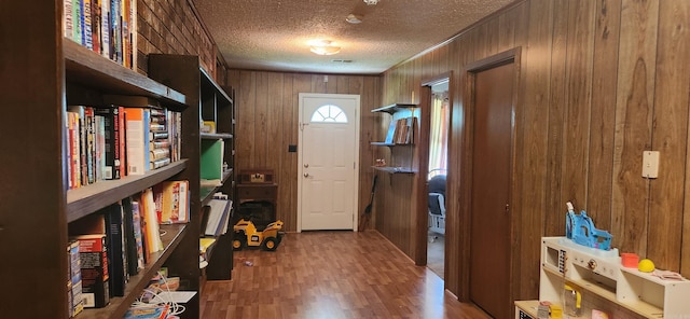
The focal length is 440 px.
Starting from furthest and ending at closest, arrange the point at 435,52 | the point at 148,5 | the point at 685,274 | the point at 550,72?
1. the point at 435,52
2. the point at 550,72
3. the point at 148,5
4. the point at 685,274

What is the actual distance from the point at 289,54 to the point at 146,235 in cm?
378

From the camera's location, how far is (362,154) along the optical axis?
6562 millimetres

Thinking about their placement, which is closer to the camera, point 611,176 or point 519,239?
point 611,176

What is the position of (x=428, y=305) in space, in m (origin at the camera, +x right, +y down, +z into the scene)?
(0.69, 1.21, 3.65)

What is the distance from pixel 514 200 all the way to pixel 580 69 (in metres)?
0.95

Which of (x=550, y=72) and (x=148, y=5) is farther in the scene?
(x=550, y=72)

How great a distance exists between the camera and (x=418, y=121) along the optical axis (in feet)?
15.7

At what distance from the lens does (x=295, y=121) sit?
636cm

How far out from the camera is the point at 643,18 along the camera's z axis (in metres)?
1.94

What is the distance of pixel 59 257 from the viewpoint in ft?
2.49

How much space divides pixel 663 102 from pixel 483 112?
5.46ft

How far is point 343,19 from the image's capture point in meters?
3.45

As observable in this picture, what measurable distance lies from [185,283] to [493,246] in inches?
88.4

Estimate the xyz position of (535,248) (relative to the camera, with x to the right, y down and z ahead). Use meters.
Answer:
(1.18, 0.55, 2.72)

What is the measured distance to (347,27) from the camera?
145 inches

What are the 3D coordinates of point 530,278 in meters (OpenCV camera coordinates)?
(1.16, 0.74, 2.75)

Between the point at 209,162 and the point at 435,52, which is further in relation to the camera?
the point at 435,52

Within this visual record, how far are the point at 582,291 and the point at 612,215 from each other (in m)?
0.42

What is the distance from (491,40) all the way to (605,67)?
122 centimetres

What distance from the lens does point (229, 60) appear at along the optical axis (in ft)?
18.2

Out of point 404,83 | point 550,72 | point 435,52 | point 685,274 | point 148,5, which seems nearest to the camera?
point 685,274

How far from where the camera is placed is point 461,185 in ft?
12.1
